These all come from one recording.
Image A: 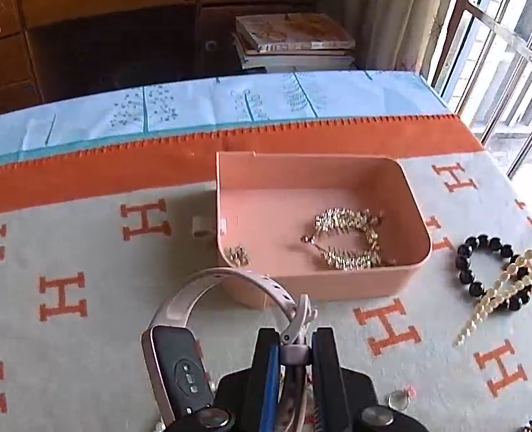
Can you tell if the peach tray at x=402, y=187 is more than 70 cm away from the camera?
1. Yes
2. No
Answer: 2
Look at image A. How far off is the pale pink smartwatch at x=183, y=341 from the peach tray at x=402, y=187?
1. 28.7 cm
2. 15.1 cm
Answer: 1
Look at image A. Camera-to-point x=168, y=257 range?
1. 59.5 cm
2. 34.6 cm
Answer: 2
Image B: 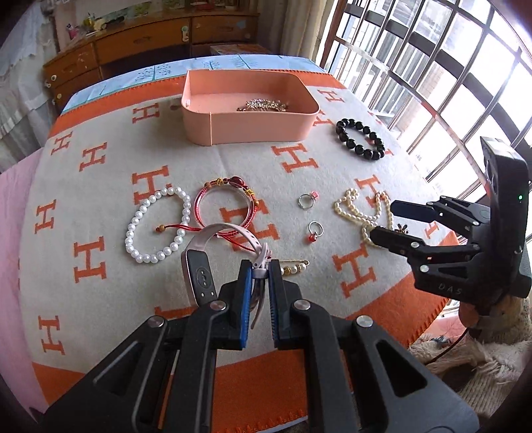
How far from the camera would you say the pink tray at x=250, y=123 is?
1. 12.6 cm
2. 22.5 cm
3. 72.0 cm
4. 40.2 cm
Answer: 2
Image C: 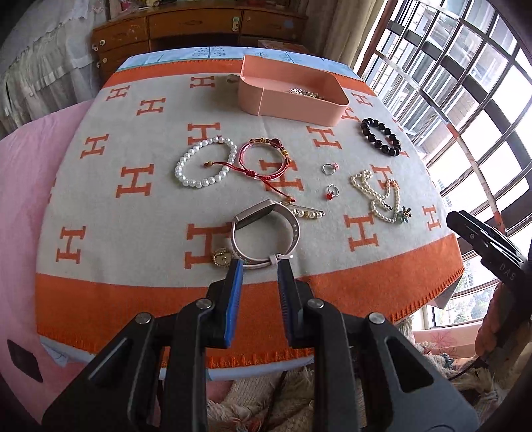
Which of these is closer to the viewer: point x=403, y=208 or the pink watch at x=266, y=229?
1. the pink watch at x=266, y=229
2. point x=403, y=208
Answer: 1
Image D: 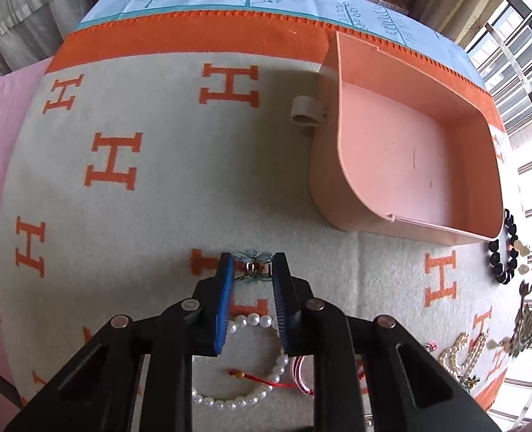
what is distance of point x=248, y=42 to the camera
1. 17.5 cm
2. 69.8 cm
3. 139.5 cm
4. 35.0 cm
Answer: 1
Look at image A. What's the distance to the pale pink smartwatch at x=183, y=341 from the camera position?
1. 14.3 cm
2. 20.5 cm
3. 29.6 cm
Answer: 1
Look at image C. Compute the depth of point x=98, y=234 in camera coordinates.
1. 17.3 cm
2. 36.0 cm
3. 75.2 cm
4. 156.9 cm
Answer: 1
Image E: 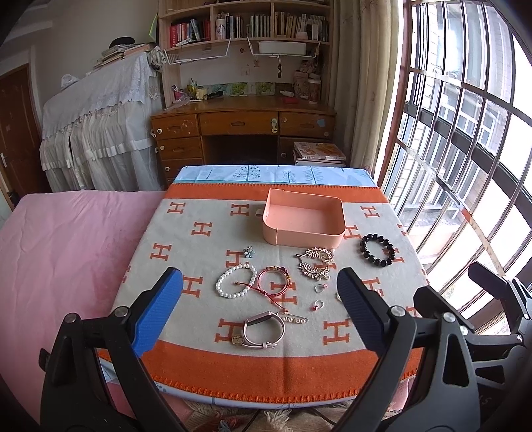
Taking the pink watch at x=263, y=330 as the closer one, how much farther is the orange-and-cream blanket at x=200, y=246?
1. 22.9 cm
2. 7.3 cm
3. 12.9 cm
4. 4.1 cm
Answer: 3
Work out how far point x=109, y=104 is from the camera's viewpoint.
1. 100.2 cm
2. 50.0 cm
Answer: 1
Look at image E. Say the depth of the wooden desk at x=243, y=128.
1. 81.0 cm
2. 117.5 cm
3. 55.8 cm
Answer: 2
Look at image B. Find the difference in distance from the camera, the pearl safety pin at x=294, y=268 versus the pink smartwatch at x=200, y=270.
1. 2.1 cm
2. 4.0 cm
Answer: 2
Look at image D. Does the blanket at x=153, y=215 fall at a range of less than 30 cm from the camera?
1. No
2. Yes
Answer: 2
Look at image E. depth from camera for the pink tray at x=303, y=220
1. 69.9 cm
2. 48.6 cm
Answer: 2
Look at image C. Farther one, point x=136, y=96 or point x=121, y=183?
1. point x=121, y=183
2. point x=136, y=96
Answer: 2
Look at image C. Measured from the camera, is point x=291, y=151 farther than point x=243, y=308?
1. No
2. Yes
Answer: 2
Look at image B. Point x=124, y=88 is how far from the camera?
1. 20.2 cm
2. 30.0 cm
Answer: 2
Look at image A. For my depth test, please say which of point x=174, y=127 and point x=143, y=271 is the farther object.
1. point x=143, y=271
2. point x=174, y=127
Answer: 2
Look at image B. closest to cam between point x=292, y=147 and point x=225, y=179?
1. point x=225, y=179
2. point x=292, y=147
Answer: 1
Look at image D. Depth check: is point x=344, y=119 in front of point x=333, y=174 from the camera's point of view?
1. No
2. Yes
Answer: 1
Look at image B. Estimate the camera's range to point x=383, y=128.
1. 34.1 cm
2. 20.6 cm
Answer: 1
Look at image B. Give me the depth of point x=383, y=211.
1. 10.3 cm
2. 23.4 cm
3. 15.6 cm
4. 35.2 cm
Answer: 2
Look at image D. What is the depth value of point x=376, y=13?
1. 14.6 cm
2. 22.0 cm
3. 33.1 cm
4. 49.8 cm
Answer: 2
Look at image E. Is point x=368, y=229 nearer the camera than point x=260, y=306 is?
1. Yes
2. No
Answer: 2
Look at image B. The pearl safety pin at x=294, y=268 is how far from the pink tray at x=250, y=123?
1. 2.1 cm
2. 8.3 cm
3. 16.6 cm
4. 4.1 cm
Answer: 3
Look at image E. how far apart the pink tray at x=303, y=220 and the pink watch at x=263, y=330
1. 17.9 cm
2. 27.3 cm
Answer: 2
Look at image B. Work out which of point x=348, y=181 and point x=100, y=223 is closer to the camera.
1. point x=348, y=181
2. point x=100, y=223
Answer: 2
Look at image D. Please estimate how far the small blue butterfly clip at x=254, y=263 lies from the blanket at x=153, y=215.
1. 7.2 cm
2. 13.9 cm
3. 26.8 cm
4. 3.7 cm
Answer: 1
